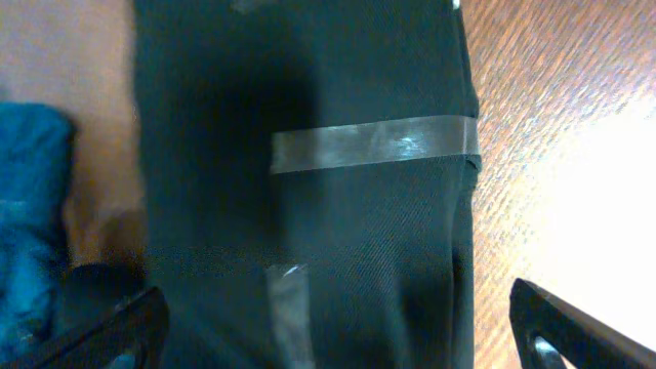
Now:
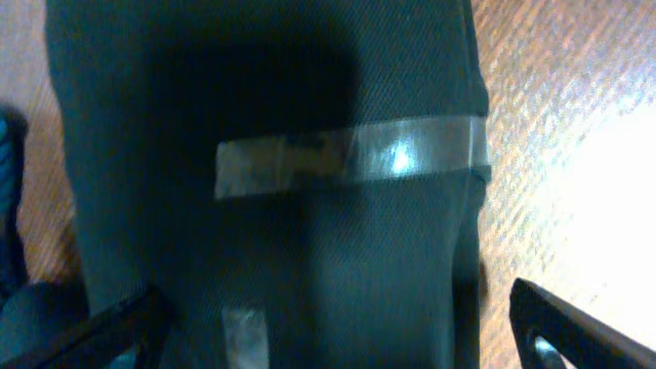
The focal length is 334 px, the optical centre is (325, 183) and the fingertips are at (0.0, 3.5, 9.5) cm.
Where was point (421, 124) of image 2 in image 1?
[426, 122]
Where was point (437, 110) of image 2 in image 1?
[438, 112]
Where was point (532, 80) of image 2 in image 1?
[514, 90]
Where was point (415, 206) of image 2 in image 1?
[423, 182]
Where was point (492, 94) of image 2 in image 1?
[482, 101]
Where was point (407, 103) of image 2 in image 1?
[415, 106]
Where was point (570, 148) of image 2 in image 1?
[544, 144]
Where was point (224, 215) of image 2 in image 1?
[278, 189]
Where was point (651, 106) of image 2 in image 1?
[605, 113]
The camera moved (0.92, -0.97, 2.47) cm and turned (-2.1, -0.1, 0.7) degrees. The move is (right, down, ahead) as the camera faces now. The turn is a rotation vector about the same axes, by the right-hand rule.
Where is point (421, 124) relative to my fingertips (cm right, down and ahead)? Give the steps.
Same point in image 1: (426, 122)
Lens distortion: small
Corrected for the turn = (426, 122) rotated by (2.1, 0.1, -0.7) degrees = (427, 108)
Disparity in y = 108 − 124 = -16 px
Pixels from centre = 108 − 183 = -75 px
Depth = (focal length × move down − pixels from centre × move ahead) / disparity = (334 × (-0.97) − (-75) × 2.47) / (-16) = (-323.98 − (-185.25)) / (-16) = -138.73 / (-16) = 8.7 cm
Right of the camera = (x − centre x) × depth / focal length = (421 − 325) × 8.7 / 334 = 2.5 cm
Down from the camera = (y − centre y) × depth / focal length = (124 − 183) × 8.7 / 334 = -1.5 cm
Offset = (right, down, depth) − fingertips = (2.5, -1.5, 8.7) − (0.0, 3.5, 9.5) = (2.5, -5.0, -0.8) cm
Between the fingers? no
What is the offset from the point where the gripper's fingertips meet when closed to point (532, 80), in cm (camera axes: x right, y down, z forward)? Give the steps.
Same point in image 1: (514, 90)
Lens distortion: small
Corrected for the turn = (514, 90) rotated by (2.1, 0.1, -0.7) degrees = (516, 74)
Disparity in x = 516 − 532 = -16 px
Pixels from centre = 516 − 325 = 191 px
Depth = (focal length × move right − pixels from centre × move ahead) / disparity = (334 × 0.92 − 191 × 2.47) / (-16) = (307.28 − 471.77) / (-16) = -164.49 / (-16) = 10.3 cm
Right of the camera = (x − centre x) × depth / focal length = (532 − 325) × 10.3 / 334 = 6.4 cm
Down from the camera = (y − centre y) × depth / focal length = (80 − 183) × 10.3 / 334 = -3.2 cm
Offset = (right, down, depth) − fingertips = (6.4, -3.2, 10.3) − (0.0, 3.5, 9.5) = (6.4, -6.7, 0.8) cm
Between the fingers? no
